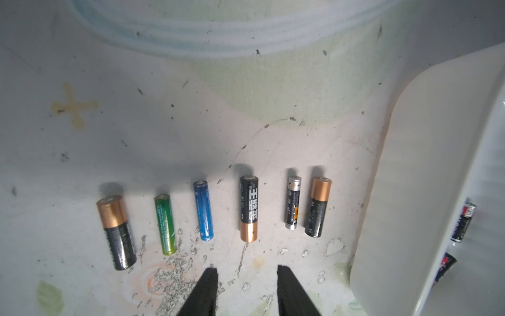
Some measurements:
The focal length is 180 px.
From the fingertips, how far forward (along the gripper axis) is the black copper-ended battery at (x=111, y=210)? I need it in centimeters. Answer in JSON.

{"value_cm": 2.9}

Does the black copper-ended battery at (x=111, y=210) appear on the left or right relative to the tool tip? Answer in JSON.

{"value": "left"}

